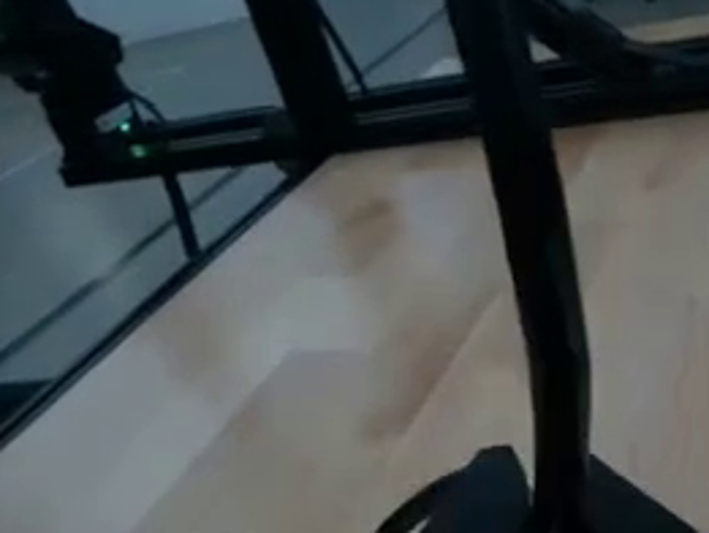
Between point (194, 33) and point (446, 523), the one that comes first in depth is point (446, 523).
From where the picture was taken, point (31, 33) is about 724 mm away.
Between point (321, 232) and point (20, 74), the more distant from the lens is point (20, 74).
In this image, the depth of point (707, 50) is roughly 501 mm.
